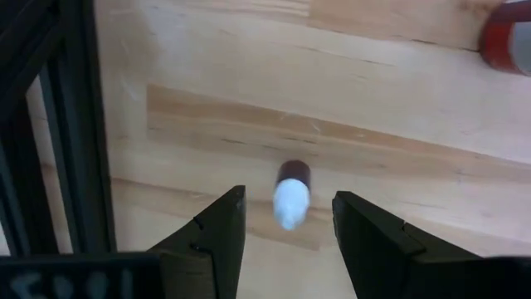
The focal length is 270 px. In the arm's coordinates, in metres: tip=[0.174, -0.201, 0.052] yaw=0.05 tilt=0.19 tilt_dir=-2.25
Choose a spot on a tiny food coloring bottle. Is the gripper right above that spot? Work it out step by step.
Tiny food coloring bottle: at (289, 193)
Where the gripper would land: (297, 135)
Gap right in the image ≈ -0.003 m
Gap up in the image ≈ -0.019 m
Image right, in the arm's axes = (cos(yaw), sin(yaw)) = (cos(0.05), sin(0.05)) = (0.999, 0.050)
Image up, in the arm's axes = (-sin(yaw), cos(yaw)) = (-0.050, 0.999)
Move = gap right * image right + gap up * image up = -0.003 * (0.999, 0.050) + (-0.019) * (-0.050, 0.999) = (-0.002, -0.019) m
Goal = tip + move = (0.174, -0.201) + (-0.002, -0.019) = (0.172, -0.220) m
Distance to move = sqrt((-0.002)^2 + (-0.019)^2) = 0.019 m
Lined up (within 0.02 m)? 0.019 < 0.02, so yes
